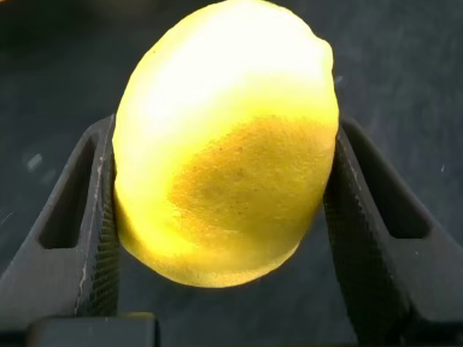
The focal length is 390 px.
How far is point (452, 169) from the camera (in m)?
0.24
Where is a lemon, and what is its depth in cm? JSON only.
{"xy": [227, 118], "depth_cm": 7.4}
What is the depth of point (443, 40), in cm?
23.1
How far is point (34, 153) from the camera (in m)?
0.17
